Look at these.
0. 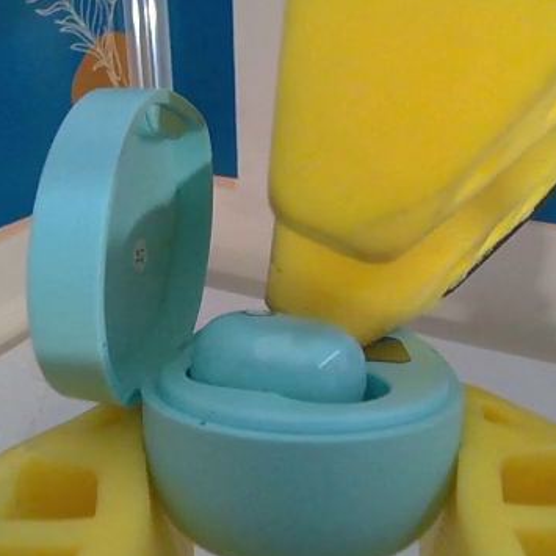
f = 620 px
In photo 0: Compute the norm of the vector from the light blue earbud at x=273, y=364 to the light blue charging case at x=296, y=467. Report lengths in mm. 11
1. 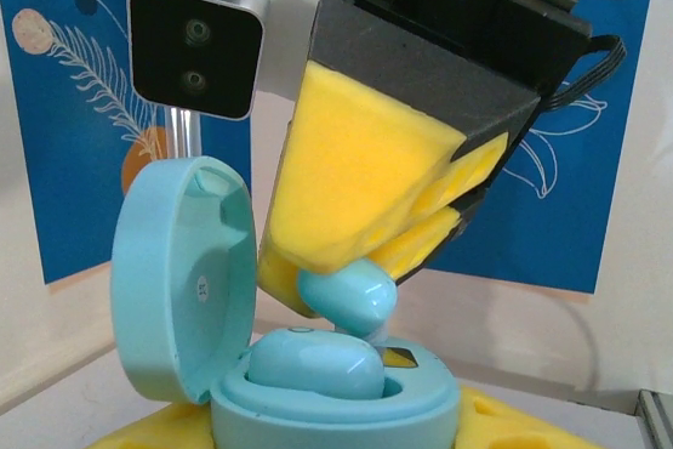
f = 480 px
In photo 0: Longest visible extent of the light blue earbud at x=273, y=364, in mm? 20
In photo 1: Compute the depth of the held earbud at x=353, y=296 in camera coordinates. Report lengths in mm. 92
